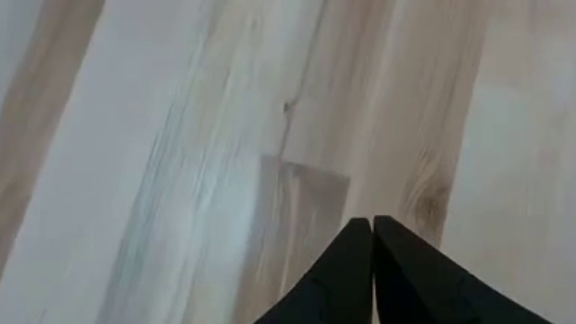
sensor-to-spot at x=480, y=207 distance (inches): 7.7
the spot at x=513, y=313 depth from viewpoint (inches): 2.4
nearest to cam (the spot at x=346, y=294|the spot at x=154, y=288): spot at x=346, y=294
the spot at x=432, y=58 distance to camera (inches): 8.2
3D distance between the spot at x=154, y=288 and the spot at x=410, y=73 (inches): 5.7
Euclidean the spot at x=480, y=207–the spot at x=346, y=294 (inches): 5.8
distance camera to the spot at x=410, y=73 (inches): 8.2
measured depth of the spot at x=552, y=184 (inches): 7.7
